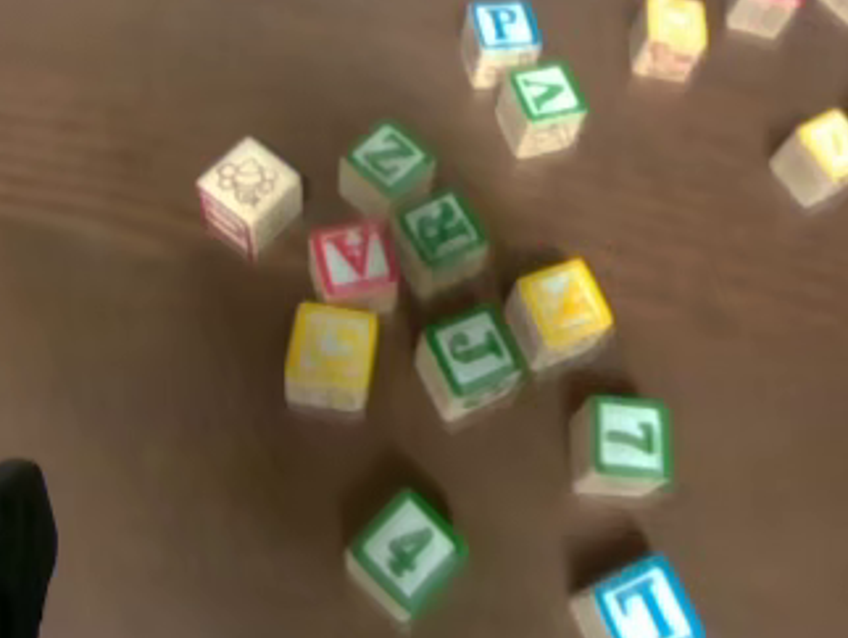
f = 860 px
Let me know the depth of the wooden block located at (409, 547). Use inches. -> 11.2
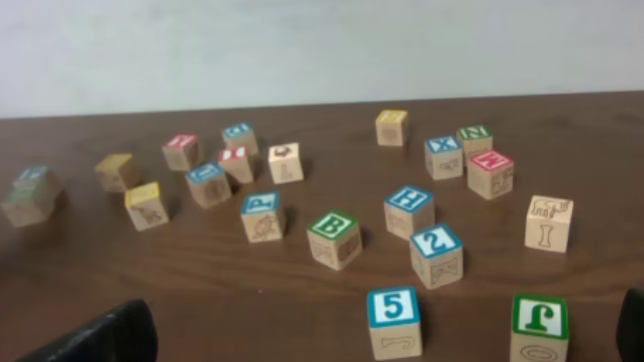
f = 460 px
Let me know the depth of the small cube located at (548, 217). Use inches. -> 13.0
